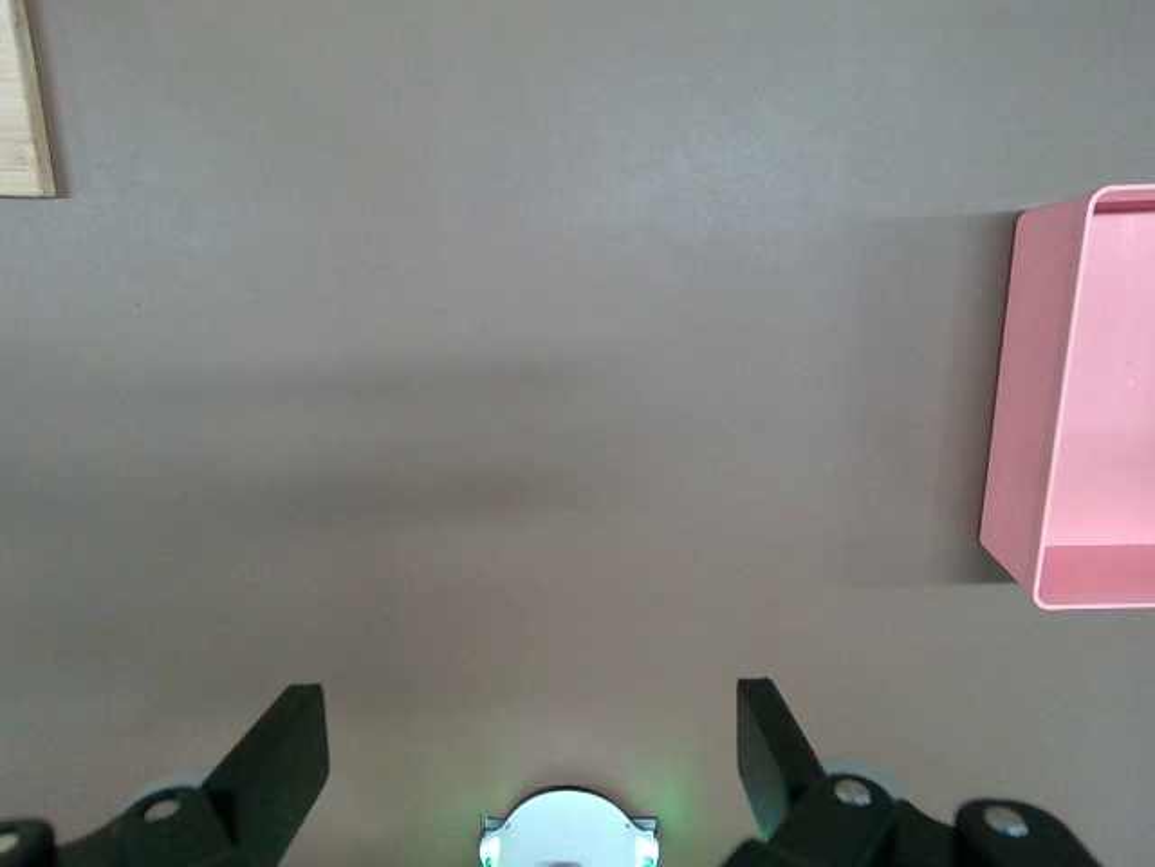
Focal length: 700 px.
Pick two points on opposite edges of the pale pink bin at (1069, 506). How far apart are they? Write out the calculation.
Real span ~ 31.2 cm
Edge pixels: (1067, 203), (1067, 607)
Apparent span = 607 - 203 = 404 px
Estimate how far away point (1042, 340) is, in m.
0.540
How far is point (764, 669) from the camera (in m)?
0.684
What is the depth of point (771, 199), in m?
0.579
